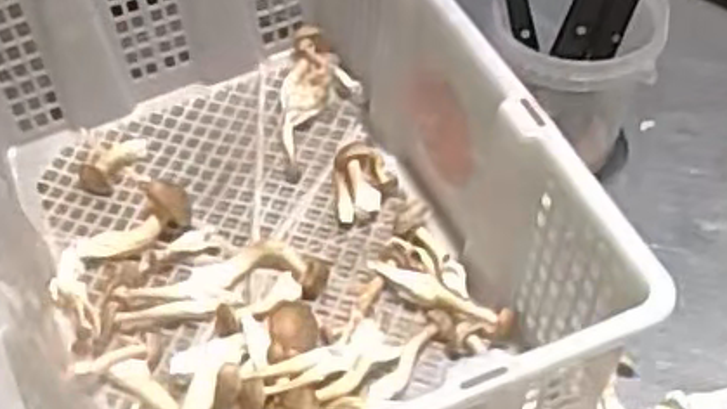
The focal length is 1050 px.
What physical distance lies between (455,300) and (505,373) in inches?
8.33

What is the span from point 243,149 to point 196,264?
0.439 feet

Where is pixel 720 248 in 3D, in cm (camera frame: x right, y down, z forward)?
(25.9, 3.3, 80.2)

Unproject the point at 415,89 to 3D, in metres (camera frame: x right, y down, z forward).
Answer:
(0.042, -0.096, 0.894)

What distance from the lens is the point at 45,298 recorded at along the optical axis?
2.523 ft

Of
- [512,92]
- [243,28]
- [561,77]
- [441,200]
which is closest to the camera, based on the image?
[512,92]

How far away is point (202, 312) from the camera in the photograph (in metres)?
0.753

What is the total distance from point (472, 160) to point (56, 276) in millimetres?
333

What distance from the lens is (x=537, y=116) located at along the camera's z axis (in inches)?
25.81

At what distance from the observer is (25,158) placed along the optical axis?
0.888m

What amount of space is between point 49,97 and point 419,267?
1.167 feet

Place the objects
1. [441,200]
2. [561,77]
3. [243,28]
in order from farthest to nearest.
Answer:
1. [243,28]
2. [441,200]
3. [561,77]

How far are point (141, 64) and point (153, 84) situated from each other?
23mm

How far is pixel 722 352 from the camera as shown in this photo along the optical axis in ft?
2.410

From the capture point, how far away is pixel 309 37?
926mm

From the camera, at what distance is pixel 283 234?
0.809 meters

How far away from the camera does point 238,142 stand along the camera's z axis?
0.885m

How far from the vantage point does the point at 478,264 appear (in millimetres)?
795

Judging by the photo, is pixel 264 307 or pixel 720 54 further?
pixel 720 54

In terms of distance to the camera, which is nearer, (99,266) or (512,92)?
(512,92)

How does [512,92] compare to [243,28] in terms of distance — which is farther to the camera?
[243,28]

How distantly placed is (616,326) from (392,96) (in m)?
0.396

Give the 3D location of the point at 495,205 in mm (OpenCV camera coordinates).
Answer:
(96, 1, 800)
